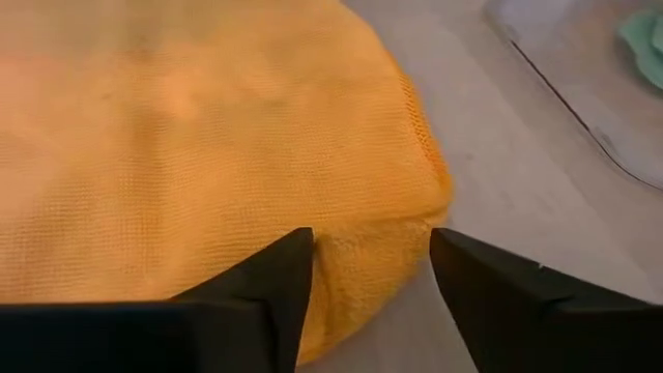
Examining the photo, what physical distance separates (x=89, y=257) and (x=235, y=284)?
8.2cm

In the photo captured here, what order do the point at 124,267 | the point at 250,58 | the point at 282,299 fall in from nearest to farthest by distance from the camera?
1. the point at 282,299
2. the point at 124,267
3. the point at 250,58

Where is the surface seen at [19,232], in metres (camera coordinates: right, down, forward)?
(-0.110, 0.016, 0.117)

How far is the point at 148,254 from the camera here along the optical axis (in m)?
0.116

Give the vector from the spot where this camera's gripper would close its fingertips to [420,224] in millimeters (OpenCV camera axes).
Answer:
(21, -5, 11)

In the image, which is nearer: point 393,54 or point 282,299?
point 282,299

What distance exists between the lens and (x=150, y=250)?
0.117m

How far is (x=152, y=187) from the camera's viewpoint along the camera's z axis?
0.127m

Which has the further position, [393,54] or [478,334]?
[393,54]

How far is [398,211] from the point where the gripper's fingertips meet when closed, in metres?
0.020

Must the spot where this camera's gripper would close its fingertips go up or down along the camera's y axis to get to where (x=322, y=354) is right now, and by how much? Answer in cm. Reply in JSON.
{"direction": "down", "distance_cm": 3.7}

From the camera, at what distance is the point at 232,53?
157mm

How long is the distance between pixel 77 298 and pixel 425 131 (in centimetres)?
13.9

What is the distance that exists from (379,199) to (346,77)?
62 mm

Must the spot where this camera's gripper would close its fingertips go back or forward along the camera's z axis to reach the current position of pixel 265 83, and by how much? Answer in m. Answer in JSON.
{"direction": "forward", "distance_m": 0.042}

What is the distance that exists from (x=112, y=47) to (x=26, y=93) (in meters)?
0.040

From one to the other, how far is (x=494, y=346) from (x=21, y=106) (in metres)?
0.193

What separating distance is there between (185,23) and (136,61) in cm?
3.1

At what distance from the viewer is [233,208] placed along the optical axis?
0.121 m

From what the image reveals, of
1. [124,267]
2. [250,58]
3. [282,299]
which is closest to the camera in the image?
[282,299]

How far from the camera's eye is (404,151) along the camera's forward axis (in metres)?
0.132

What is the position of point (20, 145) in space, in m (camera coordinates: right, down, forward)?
(-0.123, -0.016, 0.132)

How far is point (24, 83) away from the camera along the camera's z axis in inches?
5.72

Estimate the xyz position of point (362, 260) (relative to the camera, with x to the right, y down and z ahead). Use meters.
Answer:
(0.010, 0.025, 0.115)

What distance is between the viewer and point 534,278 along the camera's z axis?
6.9 centimetres

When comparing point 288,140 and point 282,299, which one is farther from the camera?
point 288,140

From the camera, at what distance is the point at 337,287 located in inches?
4.37
